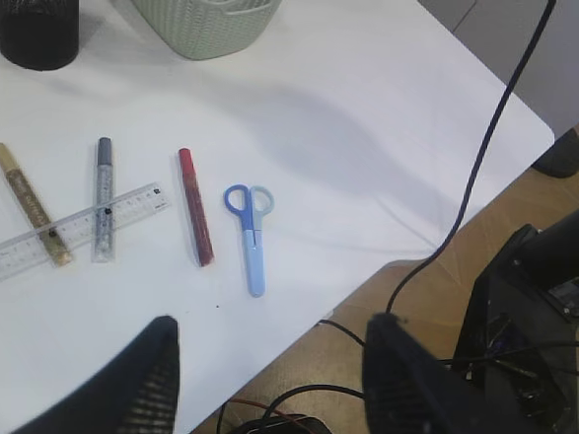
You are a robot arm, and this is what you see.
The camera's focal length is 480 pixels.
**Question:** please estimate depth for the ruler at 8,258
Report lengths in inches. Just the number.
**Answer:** 15.6

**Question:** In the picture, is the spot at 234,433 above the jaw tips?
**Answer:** no

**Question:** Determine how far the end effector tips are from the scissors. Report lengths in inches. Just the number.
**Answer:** 14.6

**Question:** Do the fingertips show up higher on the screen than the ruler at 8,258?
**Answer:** no

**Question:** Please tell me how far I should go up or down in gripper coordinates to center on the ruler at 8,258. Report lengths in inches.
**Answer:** 3.8 down

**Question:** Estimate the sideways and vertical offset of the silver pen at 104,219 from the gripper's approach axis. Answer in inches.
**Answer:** 5.7 left / 3.1 down

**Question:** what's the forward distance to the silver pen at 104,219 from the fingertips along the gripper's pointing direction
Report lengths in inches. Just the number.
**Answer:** 11.8

